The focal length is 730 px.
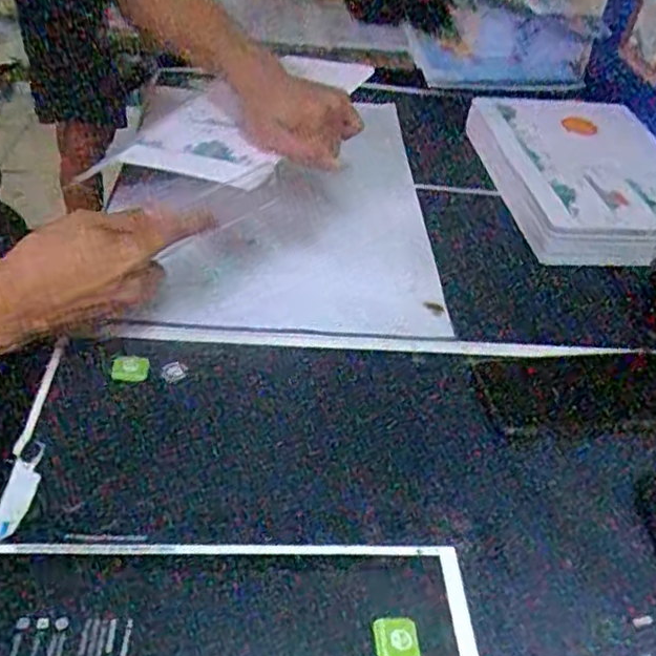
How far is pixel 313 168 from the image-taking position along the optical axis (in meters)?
0.627

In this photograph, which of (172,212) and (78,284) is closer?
(78,284)

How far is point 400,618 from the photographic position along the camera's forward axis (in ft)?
1.387

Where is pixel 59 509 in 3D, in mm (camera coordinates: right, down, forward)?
(-167, 112, 459)

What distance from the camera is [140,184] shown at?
0.598 metres

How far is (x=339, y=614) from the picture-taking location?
1.382ft

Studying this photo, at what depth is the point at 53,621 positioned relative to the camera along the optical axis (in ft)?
1.317

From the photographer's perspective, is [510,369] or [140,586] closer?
[140,586]

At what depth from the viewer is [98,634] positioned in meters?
0.400

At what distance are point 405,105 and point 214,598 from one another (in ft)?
2.303

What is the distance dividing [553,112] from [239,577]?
2.461 feet

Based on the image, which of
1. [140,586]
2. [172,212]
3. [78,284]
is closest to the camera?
[140,586]

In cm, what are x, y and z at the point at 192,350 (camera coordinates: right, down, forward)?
(-10.8, 1.7, 58.2)

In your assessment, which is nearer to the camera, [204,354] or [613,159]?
[204,354]

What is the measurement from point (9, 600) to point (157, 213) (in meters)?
0.278

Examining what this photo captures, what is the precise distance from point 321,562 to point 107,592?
0.124m

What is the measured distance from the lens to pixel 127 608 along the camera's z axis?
0.413m

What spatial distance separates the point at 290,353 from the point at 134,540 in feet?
0.660

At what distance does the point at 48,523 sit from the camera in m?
0.450

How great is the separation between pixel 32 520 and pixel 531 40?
101.7 centimetres

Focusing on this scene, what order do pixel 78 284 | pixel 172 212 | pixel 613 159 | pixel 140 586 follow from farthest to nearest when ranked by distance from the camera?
pixel 613 159 > pixel 172 212 > pixel 78 284 > pixel 140 586

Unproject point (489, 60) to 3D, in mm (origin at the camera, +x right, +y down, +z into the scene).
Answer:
(264, -438, 1170)

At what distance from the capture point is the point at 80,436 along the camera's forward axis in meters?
0.504
